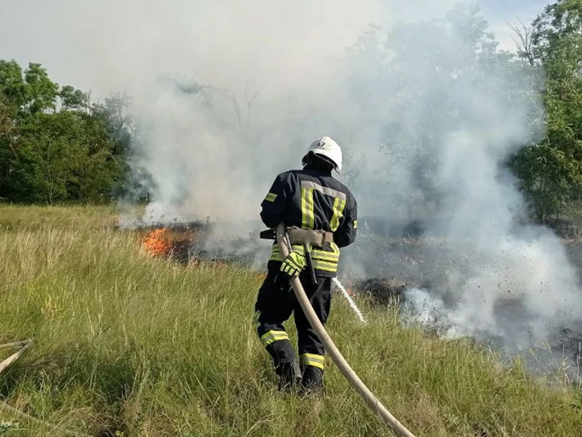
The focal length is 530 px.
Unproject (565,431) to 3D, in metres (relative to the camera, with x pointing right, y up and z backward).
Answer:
(1.58, -1.23, -2.99)

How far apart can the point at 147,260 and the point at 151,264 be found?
0.65 ft

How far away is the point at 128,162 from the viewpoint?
21.4 meters

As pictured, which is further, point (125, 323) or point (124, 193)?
point (124, 193)

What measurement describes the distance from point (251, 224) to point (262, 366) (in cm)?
831

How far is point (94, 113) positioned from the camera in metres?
31.3

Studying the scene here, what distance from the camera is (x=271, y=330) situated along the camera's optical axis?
11.8 feet

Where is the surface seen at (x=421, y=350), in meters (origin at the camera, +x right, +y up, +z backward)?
(1.06, -1.06, -4.24)

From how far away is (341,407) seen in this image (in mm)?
3207

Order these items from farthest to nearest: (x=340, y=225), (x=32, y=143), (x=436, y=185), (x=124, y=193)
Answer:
(x=32, y=143)
(x=124, y=193)
(x=436, y=185)
(x=340, y=225)

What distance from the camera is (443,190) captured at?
1047 cm

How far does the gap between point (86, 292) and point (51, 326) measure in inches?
39.7

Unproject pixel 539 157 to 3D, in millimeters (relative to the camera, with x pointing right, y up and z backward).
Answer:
(5050, 1239, -10563)

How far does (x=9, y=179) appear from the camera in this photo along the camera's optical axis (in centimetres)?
2781

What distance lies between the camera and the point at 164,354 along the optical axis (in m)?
3.86

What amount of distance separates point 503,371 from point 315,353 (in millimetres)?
1474

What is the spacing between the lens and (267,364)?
385 cm

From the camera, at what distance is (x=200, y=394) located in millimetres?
3416

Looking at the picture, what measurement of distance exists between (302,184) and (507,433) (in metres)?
1.96

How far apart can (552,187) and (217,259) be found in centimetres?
702

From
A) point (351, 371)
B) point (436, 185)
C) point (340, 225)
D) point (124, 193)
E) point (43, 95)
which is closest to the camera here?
point (351, 371)

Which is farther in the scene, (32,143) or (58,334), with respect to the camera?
(32,143)

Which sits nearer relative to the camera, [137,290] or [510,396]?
[510,396]
